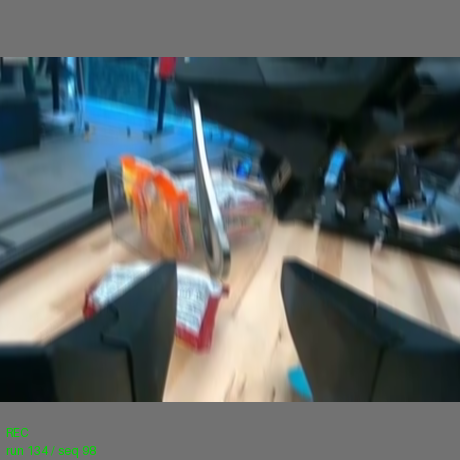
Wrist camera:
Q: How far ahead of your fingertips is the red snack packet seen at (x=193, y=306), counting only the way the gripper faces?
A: approx. 16.2 cm
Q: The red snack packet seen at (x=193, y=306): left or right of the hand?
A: left
